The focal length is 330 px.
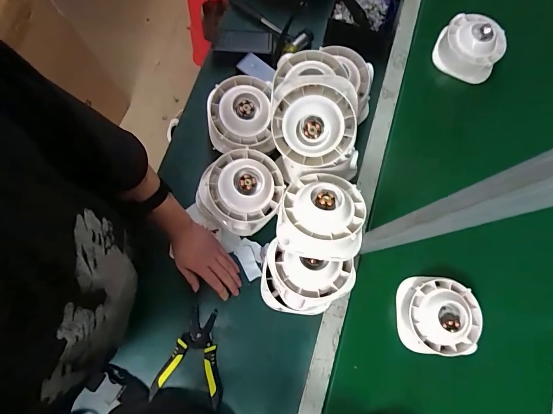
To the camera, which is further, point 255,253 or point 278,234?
point 255,253

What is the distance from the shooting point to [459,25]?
2.343 ft

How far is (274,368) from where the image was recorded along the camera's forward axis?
1.940 feet

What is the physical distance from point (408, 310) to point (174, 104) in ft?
4.274

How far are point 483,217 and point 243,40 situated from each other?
0.599m

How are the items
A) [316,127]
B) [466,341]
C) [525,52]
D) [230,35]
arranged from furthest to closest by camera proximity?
[525,52] > [230,35] > [466,341] > [316,127]

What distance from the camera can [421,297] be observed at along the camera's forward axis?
0.591 metres

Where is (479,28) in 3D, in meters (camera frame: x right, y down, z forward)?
(0.429, -0.376, 0.697)

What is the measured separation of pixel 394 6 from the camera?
2.273 ft

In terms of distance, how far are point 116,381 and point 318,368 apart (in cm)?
34.7

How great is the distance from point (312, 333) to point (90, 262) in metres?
0.418

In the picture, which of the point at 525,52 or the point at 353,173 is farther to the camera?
the point at 525,52

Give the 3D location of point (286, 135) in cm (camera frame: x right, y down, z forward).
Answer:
(1.5, -11.0, 51.1)

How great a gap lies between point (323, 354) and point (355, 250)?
216 millimetres

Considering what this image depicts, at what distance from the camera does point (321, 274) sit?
0.513m

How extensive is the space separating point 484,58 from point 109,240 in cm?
79.4

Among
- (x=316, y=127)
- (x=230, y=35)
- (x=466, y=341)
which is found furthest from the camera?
(x=230, y=35)

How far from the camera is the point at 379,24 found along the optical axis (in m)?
0.694

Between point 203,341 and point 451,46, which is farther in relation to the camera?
point 451,46

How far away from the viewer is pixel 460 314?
1.863ft

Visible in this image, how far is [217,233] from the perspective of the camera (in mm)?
637

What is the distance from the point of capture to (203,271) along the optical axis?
0.581m

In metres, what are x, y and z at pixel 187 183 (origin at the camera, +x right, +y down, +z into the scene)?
(-0.188, -0.050, 0.703)
